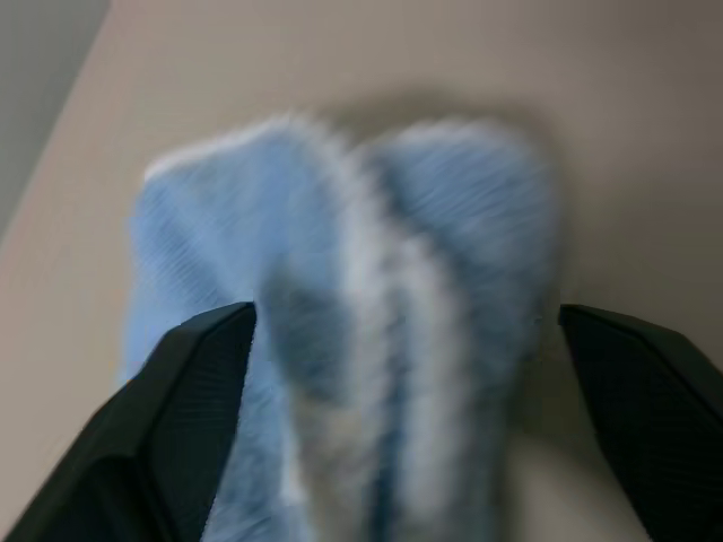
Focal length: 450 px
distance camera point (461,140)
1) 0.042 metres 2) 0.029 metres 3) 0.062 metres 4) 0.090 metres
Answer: 4
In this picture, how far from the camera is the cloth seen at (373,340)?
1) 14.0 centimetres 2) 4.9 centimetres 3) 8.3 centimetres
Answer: 3
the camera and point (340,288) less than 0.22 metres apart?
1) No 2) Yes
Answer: 2
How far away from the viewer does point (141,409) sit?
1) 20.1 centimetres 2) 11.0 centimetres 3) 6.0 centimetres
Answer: 3
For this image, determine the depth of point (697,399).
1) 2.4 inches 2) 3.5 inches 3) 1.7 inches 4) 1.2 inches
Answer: 1
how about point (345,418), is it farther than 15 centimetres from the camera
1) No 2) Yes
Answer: 1
